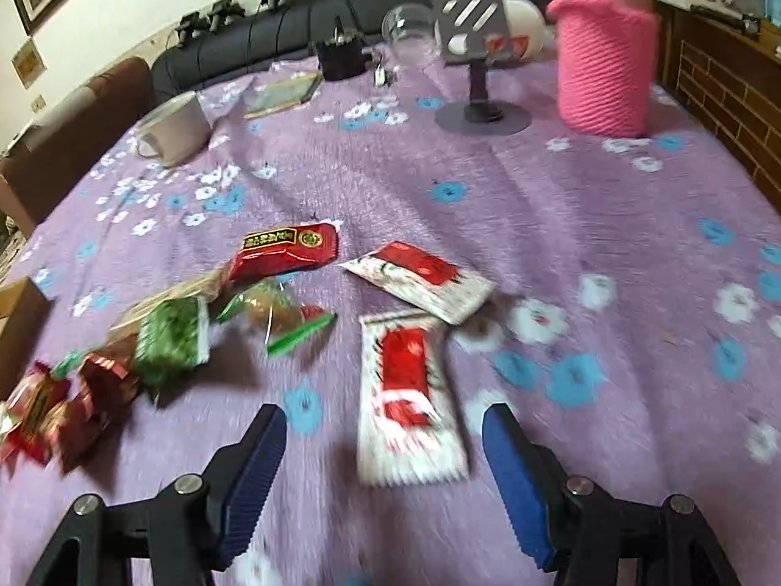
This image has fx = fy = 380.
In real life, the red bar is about 0.062 meters long.
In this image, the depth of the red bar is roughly 0.197 meters.
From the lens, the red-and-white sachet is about 0.136 meters away.
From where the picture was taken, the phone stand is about 0.247 meters away.
